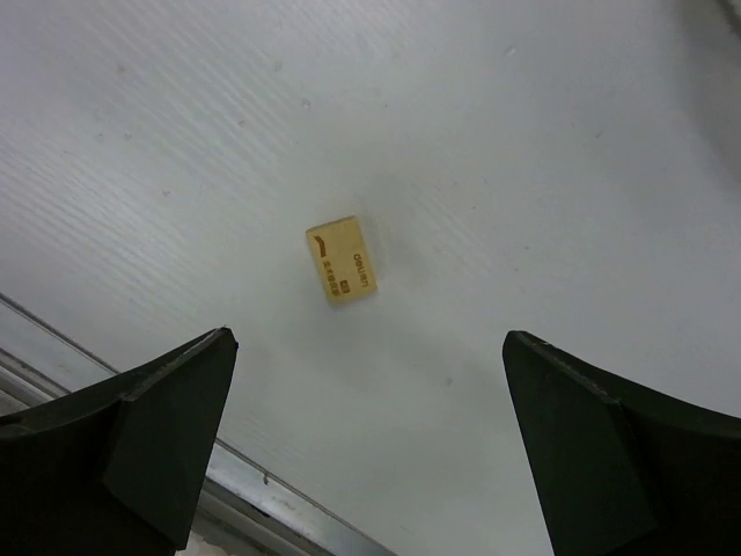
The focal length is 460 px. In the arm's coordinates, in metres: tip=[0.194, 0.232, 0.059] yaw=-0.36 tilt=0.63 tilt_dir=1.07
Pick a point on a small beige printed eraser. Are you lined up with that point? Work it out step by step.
Small beige printed eraser: at (336, 242)
Where the gripper would land, going straight down: (357, 300)
Offset right in the image ≈ -0.008 m
Offset up in the image ≈ 0.025 m
Image right, in the arm's axes = (cos(yaw), sin(yaw)) = (cos(-0.36), sin(-0.36)) = (0.936, -0.352)
Image up, in the arm's axes = (-sin(yaw), cos(yaw)) = (0.352, 0.936)
Move = offset right × image right + offset up × image up = -0.008 × (0.936, -0.352) + 0.025 × (0.352, 0.936) = (0.001, 0.026) m
Goal = tip + move = (0.194, 0.232) + (0.001, 0.026) = (0.195, 0.258) m
Distance to move = √(0.001² + 0.026²) = 0.026 m
Lined up (within 0.02 m)? 0.026 ≥ 0.02, so no
